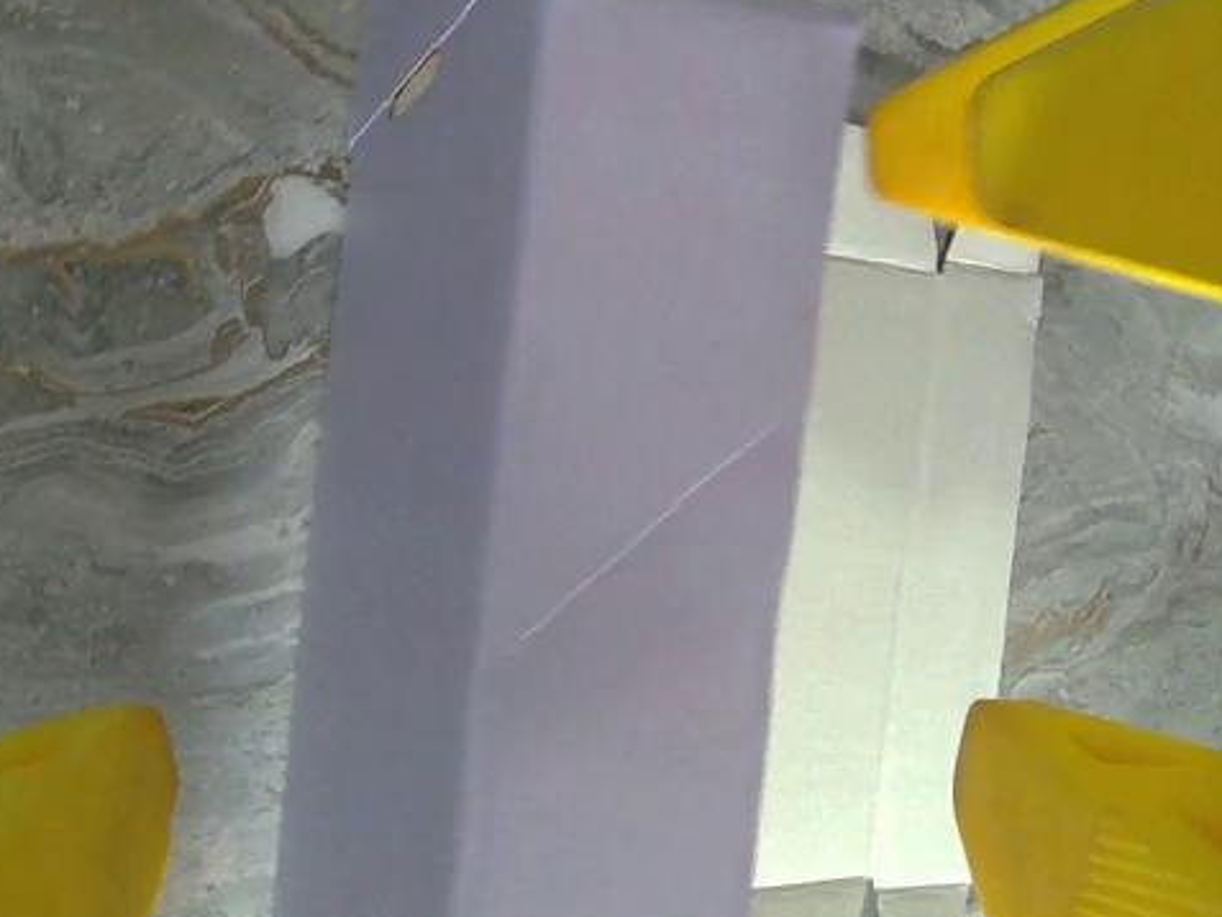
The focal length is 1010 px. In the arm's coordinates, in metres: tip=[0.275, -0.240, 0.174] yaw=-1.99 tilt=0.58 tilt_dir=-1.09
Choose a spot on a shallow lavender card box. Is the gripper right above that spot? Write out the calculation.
Shallow lavender card box: at (582, 242)
Spot straight below the gripper: (494, 697)
Offset right in the picture ≈ 0.009 m
Offset up in the picture ≈ 0.050 m
Picture right, in the arm's axes = (cos(yaw), sin(yaw)) = (cos(-1.99), sin(-1.99)) = (-0.407, -0.913)
Picture up, in the arm's axes = (-sin(yaw), cos(yaw)) = (0.913, -0.407)
Move = offset right · picture right + offset up · picture up = 0.009 · (-0.407, -0.913) + 0.050 · (0.913, -0.407) = (0.042, -0.029) m
Goal = tip + move = (0.275, -0.240) + (0.042, -0.029) = (0.317, -0.269) m
Length of the move = √(0.042² + (-0.029)²) = 0.051 m
Lined up (within 0.02 m)? 0.051 ≥ 0.02, so no
